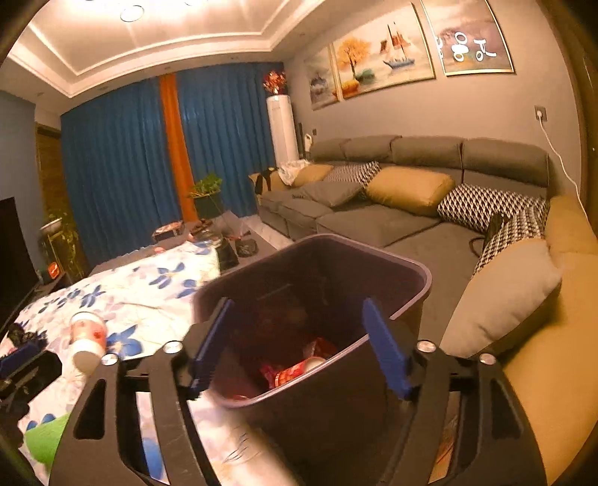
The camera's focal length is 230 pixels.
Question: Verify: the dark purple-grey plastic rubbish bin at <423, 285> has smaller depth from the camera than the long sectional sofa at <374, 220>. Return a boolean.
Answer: true

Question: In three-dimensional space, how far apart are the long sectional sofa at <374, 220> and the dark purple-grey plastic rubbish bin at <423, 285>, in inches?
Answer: 47.0in

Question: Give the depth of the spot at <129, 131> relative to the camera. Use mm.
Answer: 2238mm

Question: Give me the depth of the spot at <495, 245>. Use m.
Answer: 0.509m

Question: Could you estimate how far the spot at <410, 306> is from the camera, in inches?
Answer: 6.5in

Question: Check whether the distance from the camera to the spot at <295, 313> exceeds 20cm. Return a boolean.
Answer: true

